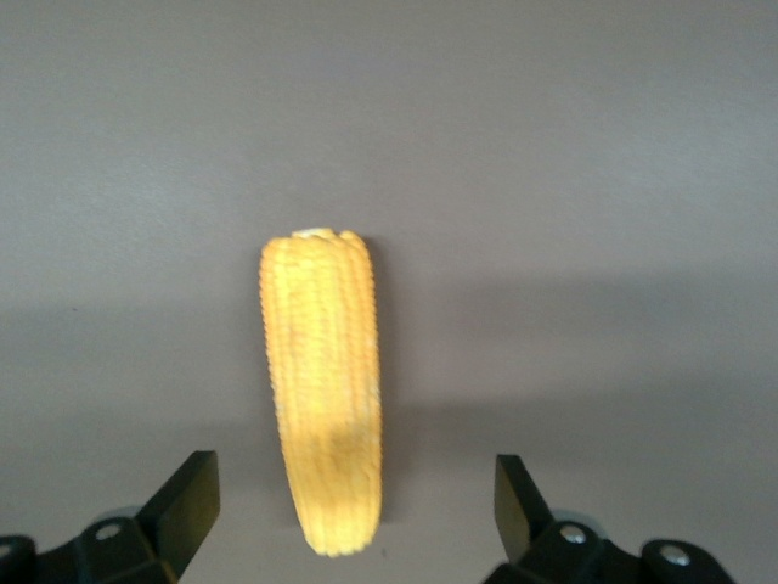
Tell me how much farther the gripper must advance to line up with the corn at column 322, row 389. Tell me briefly.
About 43mm.
What is the lateral distance, with direction, from the gripper tips to the corn at column 322, row 389? Tell me briefly.
Roughly 19mm left.
How far above or below the gripper's pointing line does the corn at column 322, row 389 sit in the in-hand camera? Tell me briefly.
Should be 13mm up.
